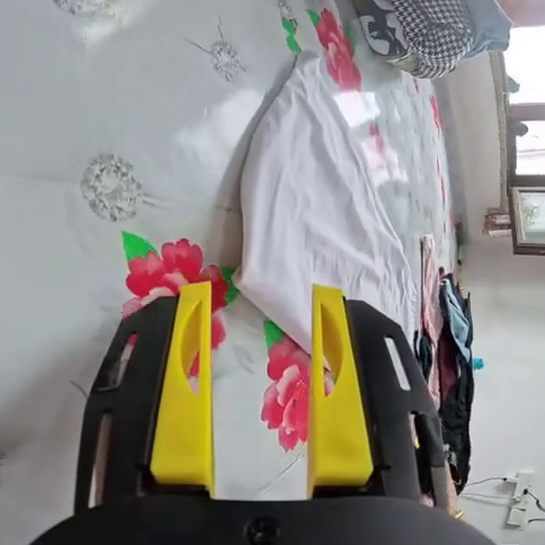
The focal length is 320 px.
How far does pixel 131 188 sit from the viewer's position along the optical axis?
0.146 meters

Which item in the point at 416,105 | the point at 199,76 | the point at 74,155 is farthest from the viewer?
the point at 416,105

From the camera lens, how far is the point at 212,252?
19.2 cm

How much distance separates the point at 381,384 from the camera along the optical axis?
81mm

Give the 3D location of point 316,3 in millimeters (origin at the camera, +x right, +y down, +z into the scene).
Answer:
(56, -340, 318)

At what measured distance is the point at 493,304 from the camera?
6.278 feet

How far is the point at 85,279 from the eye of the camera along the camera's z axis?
12.6 centimetres

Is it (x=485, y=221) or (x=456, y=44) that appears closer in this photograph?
(x=456, y=44)

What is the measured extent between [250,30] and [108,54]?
14.1 cm

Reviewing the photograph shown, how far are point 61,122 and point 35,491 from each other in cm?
16.2

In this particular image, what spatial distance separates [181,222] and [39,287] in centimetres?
8.5

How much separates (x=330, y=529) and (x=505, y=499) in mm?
2085

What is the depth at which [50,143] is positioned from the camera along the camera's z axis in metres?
0.110

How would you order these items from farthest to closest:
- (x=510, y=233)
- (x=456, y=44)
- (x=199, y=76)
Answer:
1. (x=510, y=233)
2. (x=456, y=44)
3. (x=199, y=76)

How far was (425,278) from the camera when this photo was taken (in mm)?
801

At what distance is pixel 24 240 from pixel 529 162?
2643 mm

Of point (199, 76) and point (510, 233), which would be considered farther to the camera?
point (510, 233)

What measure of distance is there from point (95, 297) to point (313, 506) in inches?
4.87

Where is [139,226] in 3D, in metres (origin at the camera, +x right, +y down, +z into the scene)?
(-0.067, -0.023, 0.150)

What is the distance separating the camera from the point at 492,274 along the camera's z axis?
6.662ft

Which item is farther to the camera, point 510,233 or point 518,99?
point 510,233

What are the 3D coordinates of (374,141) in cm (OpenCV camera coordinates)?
(15.9, -20.6, 46.0)

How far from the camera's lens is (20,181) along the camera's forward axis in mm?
101
